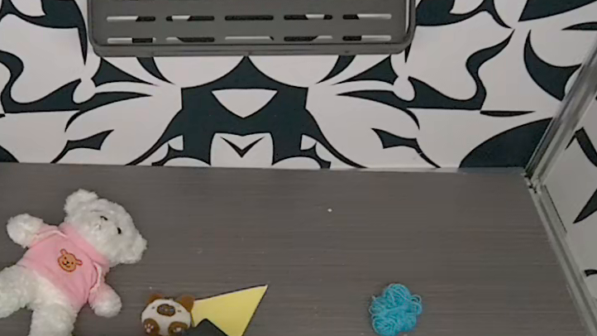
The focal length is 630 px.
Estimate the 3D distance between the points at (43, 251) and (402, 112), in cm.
69.5
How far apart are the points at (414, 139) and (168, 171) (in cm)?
48.8
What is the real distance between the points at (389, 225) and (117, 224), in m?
0.520
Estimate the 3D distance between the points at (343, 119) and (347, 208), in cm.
16.9
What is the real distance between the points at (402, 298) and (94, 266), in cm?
49.9
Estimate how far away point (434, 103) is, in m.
1.150
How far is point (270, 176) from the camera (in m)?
1.248
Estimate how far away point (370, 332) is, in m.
1.001
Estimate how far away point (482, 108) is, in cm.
116.7
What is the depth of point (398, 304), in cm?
100.7
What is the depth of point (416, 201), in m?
1.246
